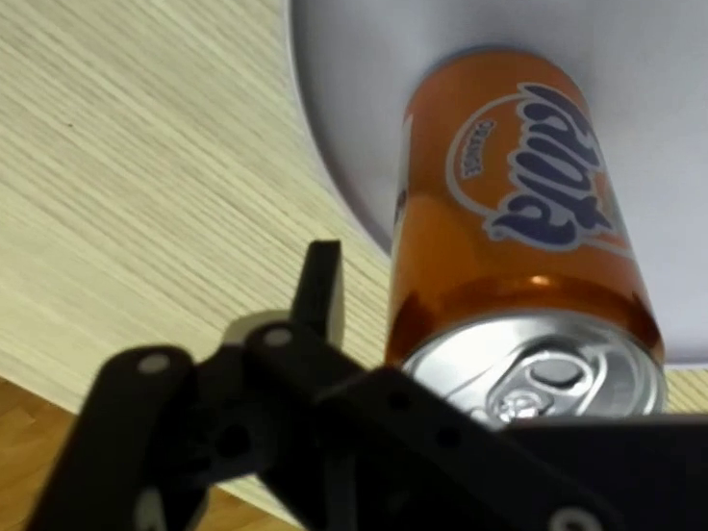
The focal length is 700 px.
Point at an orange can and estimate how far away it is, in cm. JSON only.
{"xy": [523, 331], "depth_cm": 12.8}
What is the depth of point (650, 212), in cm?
23.8
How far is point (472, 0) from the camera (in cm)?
19.6
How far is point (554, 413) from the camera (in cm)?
13.9
